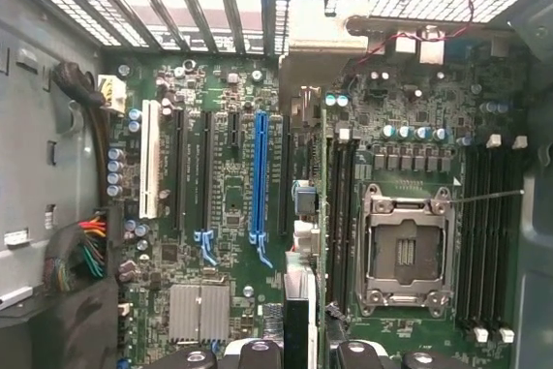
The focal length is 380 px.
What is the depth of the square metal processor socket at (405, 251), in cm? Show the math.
Physical span ≈ 8.3 cm
Edge pixels: (404, 305), (407, 198)
Apparent span = √((407 - 404)² + (305 - 198)²) = 107 px
Distance from the camera = focal length × physical span / apparent span = 380 × 8.3 / 107 = 29.5 cm
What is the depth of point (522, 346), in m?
0.292
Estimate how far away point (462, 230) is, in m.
0.298
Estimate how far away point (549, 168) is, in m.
0.275
